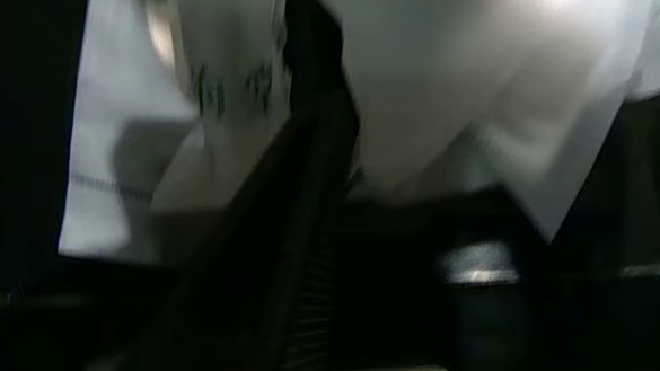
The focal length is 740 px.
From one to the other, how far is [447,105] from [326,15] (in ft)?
0.107

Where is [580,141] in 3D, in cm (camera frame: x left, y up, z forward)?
(-5.3, 0.9, 14.8)

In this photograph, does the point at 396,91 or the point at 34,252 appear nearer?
the point at 396,91

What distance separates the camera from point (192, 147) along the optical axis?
178 millimetres

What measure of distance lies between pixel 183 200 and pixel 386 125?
0.059 meters

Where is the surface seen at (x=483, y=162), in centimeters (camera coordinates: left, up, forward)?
(-3.6, 0.5, 16.7)

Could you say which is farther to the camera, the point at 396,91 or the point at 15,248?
the point at 15,248

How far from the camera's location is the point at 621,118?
0.545ft

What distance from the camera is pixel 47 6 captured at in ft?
0.569

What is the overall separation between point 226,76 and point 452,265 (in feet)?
0.235

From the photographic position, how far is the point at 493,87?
139mm

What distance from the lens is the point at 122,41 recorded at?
17.5cm

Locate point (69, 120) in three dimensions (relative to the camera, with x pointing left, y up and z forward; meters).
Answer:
(0.060, 0.016, 0.183)

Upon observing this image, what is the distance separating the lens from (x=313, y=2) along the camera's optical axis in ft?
0.500

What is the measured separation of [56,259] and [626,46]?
144 millimetres

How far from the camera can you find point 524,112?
14.4 centimetres

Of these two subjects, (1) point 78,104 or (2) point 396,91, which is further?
(1) point 78,104

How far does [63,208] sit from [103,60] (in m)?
0.039

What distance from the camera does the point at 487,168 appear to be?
168 millimetres

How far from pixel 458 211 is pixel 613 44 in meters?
0.061

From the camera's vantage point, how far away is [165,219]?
18.7cm
